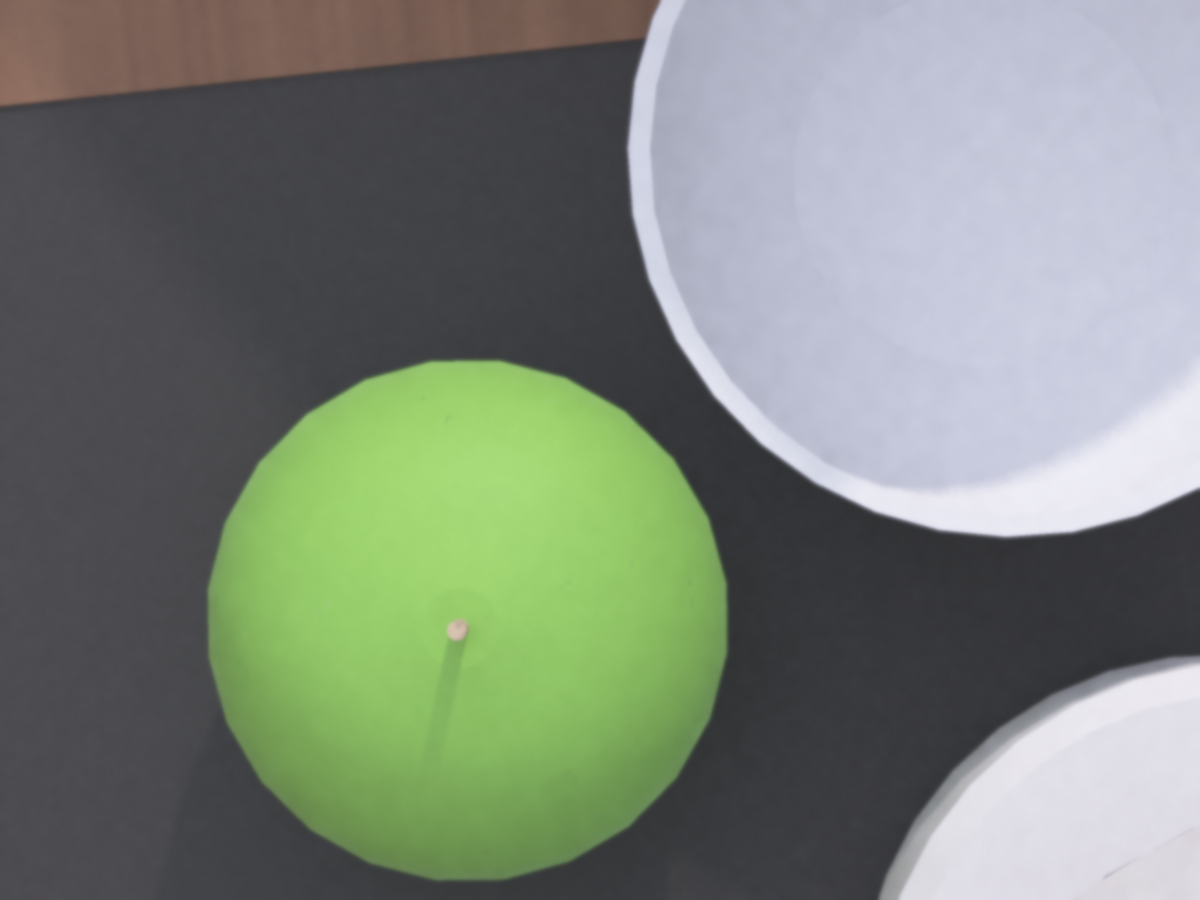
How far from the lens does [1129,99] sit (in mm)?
575

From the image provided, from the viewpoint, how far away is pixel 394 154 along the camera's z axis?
58.0 centimetres

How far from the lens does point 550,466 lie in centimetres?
51.9

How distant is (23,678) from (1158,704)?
171 mm

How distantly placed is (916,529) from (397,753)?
0.10 meters

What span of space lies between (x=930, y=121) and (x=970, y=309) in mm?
29

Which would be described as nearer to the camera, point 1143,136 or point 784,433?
point 784,433

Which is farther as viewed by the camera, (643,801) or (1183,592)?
(1183,592)

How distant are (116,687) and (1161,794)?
6.24 inches

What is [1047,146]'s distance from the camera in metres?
0.57

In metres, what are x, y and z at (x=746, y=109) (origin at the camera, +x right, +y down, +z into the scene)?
(0.022, -0.051, 0.567)

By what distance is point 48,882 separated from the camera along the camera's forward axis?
0.58 m

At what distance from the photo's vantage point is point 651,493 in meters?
0.53

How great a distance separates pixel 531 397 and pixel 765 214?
0.199 feet

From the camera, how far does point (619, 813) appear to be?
0.53 metres

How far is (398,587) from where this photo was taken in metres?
0.51

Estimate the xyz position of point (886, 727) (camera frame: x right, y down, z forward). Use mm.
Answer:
(44, 42, 579)

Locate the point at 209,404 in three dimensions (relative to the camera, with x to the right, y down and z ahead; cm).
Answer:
(-5.9, -0.7, 58.0)

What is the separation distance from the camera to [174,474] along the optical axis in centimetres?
58.0

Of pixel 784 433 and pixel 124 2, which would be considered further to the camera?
pixel 124 2

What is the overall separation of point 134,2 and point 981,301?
0.14 metres
